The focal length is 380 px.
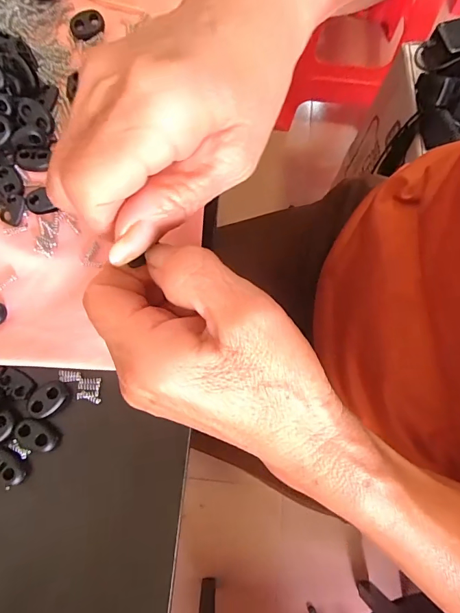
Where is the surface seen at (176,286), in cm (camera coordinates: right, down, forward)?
(-2.0, -0.7, 14.0)

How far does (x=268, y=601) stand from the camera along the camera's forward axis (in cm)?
82.3

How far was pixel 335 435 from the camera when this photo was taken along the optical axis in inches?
5.82

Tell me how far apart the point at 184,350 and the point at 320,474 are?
0.076 meters

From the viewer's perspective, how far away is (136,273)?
0.166 meters

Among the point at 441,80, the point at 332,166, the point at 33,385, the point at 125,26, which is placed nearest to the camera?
the point at 33,385

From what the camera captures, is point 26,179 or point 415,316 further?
point 415,316

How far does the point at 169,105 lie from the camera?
12.6 cm

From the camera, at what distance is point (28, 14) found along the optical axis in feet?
0.848

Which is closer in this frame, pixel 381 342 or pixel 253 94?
pixel 253 94

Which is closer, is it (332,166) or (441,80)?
(441,80)

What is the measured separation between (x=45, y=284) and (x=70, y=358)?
48mm

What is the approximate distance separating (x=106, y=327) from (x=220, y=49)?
0.105 m

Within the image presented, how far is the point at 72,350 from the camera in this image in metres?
0.200

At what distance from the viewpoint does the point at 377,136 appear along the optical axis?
750 mm

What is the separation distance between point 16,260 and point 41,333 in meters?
0.047

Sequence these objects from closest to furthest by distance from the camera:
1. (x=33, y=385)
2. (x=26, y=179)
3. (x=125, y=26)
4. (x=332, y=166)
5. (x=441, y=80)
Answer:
(x=33, y=385)
(x=26, y=179)
(x=125, y=26)
(x=441, y=80)
(x=332, y=166)

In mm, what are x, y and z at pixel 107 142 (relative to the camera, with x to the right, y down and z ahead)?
(-40, -54, 128)

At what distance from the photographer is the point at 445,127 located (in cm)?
59.6

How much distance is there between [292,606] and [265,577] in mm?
80

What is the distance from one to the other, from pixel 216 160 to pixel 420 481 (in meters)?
0.163

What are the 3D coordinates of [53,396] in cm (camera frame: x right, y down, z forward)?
(-9.2, 4.7, 19.2)

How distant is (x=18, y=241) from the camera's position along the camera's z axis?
219mm
